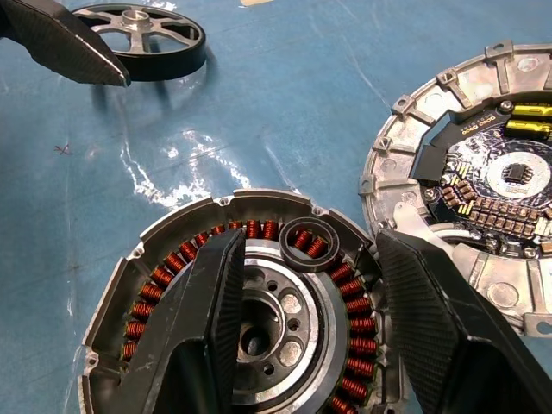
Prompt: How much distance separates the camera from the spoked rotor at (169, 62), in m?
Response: roughly 0.184 m

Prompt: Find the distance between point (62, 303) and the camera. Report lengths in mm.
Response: roughly 139 mm

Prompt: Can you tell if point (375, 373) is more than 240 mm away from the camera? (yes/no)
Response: no

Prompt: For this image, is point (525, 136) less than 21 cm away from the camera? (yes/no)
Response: yes

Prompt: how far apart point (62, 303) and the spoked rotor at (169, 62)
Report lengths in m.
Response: roughly 0.131 m

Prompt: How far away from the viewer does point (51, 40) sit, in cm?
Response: roughly 11.9 cm

